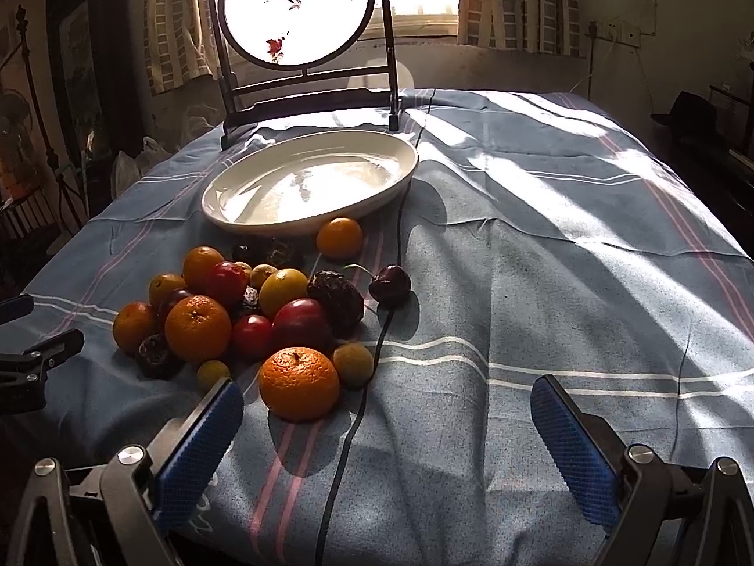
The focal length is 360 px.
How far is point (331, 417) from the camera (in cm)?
18.0
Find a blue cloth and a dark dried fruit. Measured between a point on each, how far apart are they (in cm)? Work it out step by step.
Blue cloth: pixel (555, 251), depth ≈ 28.5 cm
Dark dried fruit: pixel (343, 304), depth ≈ 21.8 cm
Offset in the image plane ≈ 17.6 cm
Depth offset = 28.5 - 21.8 = 6.7 cm
Total distance = √(offset in the image plane² + depth offset²) = √(17.6² + 6.7²) = 18.8 cm
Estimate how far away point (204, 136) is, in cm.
69.2
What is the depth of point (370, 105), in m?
0.631
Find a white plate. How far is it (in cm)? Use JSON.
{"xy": [287, 188], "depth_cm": 41.5}
